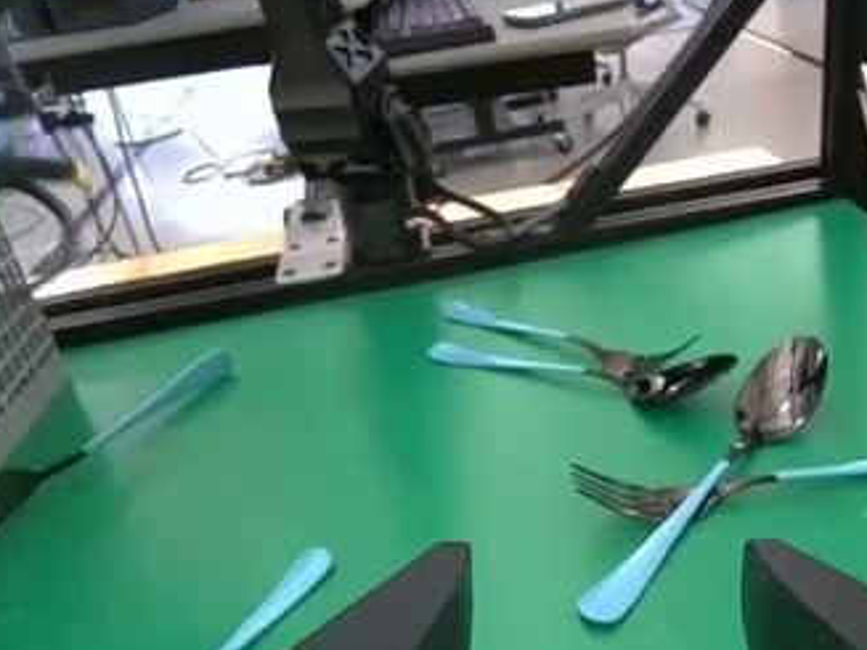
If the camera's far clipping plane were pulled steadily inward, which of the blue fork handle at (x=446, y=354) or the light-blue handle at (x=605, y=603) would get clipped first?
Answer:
The blue fork handle
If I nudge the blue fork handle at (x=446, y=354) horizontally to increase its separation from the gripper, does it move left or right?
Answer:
Left
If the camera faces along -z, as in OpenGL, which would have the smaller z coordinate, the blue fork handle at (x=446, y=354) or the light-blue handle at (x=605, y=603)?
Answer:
The blue fork handle
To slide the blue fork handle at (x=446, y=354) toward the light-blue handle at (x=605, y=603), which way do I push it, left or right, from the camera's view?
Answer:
Right
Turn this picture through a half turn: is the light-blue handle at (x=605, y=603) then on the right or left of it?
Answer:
Left
